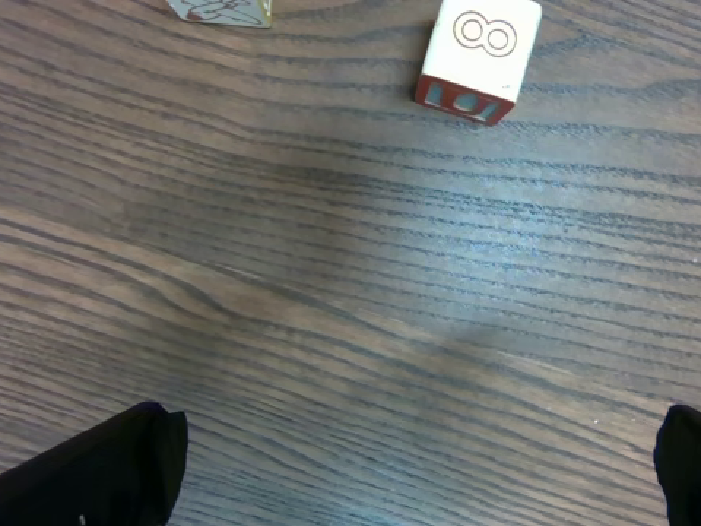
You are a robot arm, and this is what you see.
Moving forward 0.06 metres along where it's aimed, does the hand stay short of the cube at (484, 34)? yep
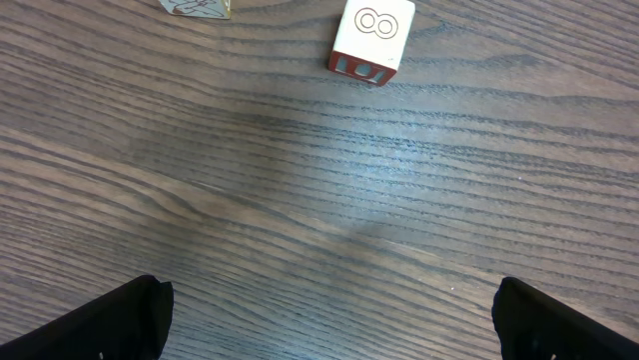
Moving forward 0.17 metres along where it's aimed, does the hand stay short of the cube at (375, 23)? nope
